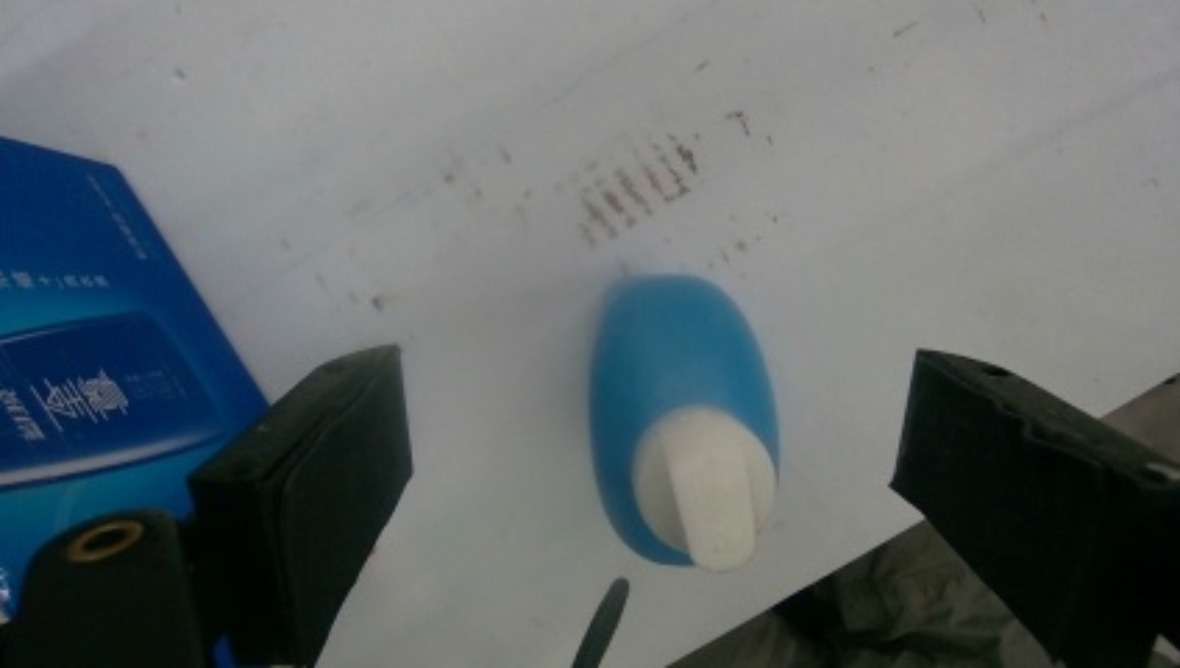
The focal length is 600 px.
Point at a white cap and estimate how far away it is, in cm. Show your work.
Pixel: (705, 480)
Edge pixels: (638, 452), (765, 515)
Span in the image = √((765 − 638)² + (515 − 452)²) = 142 px
Physical span ≈ 3.2 cm
Distance from the camera = focal length × physical span / span in the image = 600 × 3.2 / 142 = 13.5 cm
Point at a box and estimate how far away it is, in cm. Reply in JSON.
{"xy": [129, 391], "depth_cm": 24.1}
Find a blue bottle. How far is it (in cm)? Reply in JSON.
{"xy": [683, 396], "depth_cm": 15.4}
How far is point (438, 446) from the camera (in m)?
0.327
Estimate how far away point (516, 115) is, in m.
0.313
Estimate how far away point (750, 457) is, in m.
0.136
